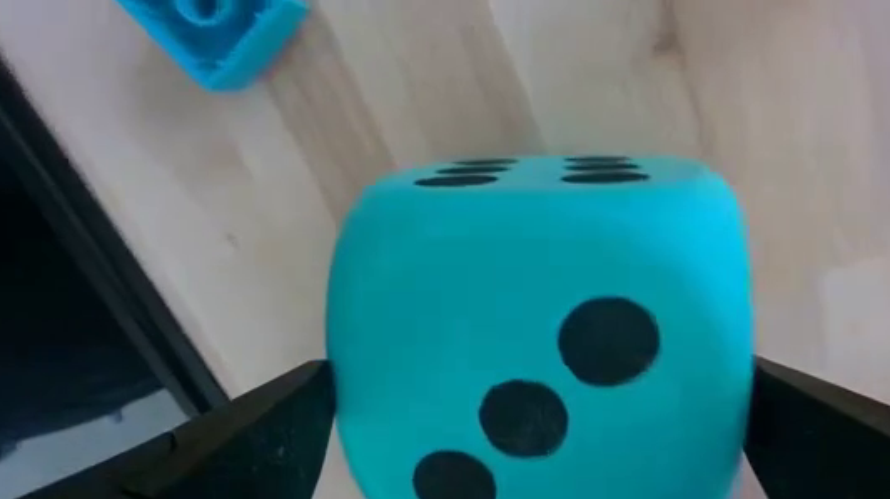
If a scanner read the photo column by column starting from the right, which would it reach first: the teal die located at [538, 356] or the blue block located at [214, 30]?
the teal die
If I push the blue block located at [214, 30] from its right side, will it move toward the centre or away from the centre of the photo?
away from the centre
